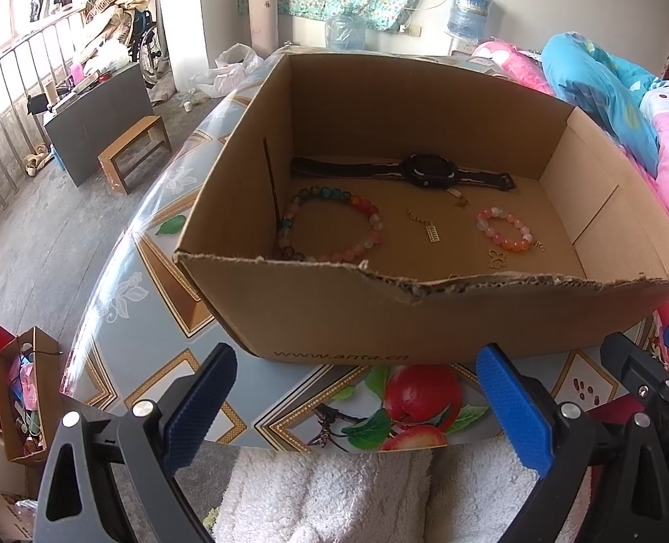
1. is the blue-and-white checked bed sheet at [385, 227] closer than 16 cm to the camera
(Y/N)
not visible
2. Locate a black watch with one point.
[428, 171]
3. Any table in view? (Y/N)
Y
